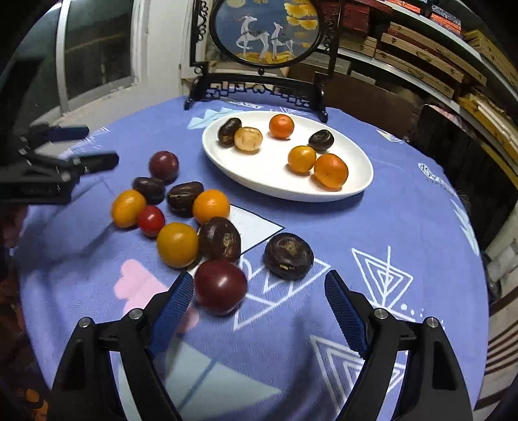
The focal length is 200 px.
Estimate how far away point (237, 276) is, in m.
0.127
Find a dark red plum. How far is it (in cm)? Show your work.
Position in the image: (220, 286)
Edges: (195, 272), (241, 301)
Apparent span = √((241 − 195)² + (301 − 272)²) = 54 px
Actual span ≈ 3.5 cm
Depth = focal length × actual span ÷ apparent span = 200 × 3.5 ÷ 54 = 13.0 cm
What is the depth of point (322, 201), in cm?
20.7
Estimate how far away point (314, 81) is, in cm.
45.4
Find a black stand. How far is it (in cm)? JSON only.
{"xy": [259, 87], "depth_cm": 47.6}
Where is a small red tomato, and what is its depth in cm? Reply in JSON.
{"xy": [150, 220], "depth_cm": 16.1}
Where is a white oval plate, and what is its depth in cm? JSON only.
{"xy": [291, 194], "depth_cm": 19.1}
